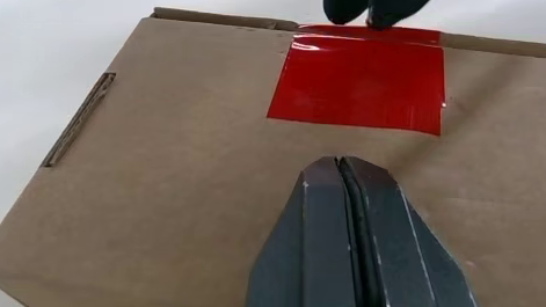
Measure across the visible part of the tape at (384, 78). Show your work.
Physical size ≈ 4.5 cm
Opposite edges: (282, 68), (444, 84)
Size in the image = √((444 − 282)² + (84 − 68)²) = 163 px
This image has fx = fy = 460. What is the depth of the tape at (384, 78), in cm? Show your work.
Distance from the camera = focal length × physical size / size in the image = 460 × 4.5 / 163 = 12.7 cm
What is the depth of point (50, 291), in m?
0.09
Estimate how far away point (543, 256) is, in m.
0.09
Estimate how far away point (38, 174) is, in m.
0.11
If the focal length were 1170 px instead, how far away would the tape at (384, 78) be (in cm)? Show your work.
Distance from the camera = focal length × physical size / size in the image = 1170 × 4.5 / 163 = 32.3 cm
